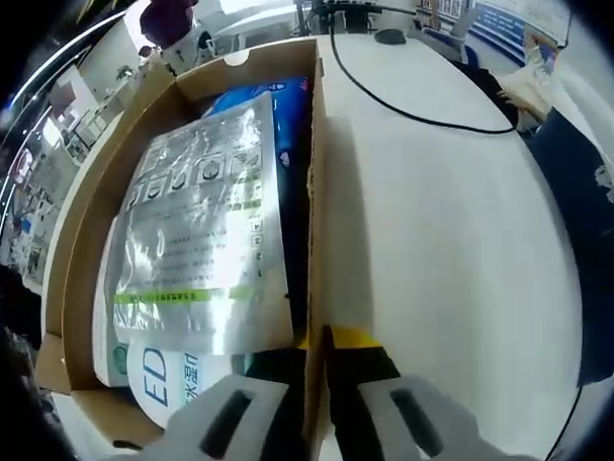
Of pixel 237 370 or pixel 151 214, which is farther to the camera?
pixel 151 214

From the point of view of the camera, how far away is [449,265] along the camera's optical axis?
12.5 cm

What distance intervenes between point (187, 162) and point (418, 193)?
168mm

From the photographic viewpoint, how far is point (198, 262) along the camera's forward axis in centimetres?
8.0

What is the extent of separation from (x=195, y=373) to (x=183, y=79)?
0.241 meters

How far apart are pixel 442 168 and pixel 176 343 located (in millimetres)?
226

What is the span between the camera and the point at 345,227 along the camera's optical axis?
0.150 meters

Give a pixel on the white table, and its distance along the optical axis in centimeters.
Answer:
(438, 270), 12.6 centimeters

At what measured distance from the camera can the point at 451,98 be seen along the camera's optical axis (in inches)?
8.21

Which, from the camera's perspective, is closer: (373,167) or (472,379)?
(472,379)

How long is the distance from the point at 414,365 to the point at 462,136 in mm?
231

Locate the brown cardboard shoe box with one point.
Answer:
(84, 219)

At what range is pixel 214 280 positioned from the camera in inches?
3.01

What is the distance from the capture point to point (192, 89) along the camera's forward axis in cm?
16.1

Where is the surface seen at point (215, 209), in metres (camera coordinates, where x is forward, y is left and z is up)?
(0.091, 0.042, 0.010)

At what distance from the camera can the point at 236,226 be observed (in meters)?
0.086

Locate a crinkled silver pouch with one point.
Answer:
(201, 229)

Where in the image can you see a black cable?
(417, 118)

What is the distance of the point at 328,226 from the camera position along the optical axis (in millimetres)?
153

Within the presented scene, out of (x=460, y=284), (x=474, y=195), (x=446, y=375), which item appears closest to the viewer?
(x=446, y=375)

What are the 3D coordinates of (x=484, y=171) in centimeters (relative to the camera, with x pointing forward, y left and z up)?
(15.2, -17.4, 5.9)

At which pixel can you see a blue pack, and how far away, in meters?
[282, 97], 0.138 meters
